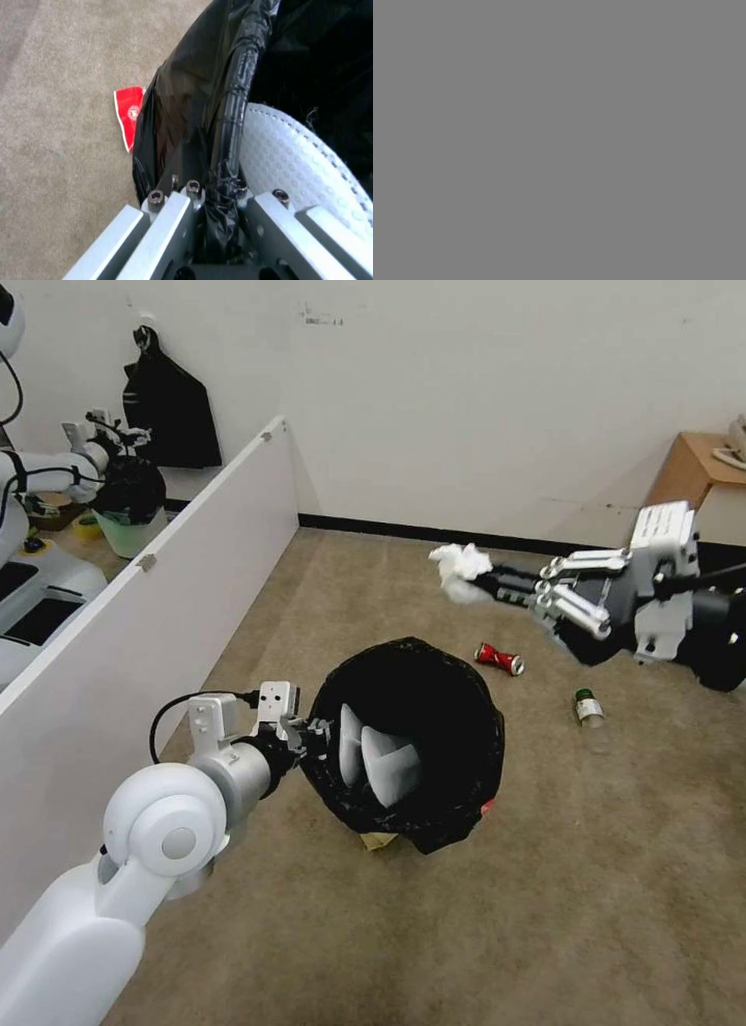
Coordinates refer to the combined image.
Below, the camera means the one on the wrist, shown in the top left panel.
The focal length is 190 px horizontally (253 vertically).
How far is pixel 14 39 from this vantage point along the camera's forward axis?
564 millimetres

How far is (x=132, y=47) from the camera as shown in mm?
730

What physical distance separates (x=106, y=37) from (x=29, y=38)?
226 mm

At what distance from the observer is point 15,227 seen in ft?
1.311

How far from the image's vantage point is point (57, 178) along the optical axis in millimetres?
464

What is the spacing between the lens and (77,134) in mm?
523

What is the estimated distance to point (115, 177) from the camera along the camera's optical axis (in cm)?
51.5

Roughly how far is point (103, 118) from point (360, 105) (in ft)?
1.860

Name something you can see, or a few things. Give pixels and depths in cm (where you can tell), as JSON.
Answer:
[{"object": "dimpled white slipper sole", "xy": [295, 159]}, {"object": "red paper carton", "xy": [130, 113], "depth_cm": 57.2}, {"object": "black bag liner", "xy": [229, 128]}]

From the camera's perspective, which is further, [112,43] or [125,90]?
[112,43]

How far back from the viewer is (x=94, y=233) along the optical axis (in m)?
0.446

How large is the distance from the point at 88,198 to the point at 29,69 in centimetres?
34.3

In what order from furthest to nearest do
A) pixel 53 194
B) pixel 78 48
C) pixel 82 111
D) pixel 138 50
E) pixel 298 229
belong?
pixel 138 50 → pixel 78 48 → pixel 82 111 → pixel 53 194 → pixel 298 229

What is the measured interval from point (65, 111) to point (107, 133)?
121 millimetres

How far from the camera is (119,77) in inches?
25.72

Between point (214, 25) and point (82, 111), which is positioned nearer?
point (214, 25)

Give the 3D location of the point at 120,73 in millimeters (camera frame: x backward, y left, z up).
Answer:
(-658, 229, 167)

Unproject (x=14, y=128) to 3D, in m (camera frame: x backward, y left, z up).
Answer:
(-0.473, 0.430, 0.019)
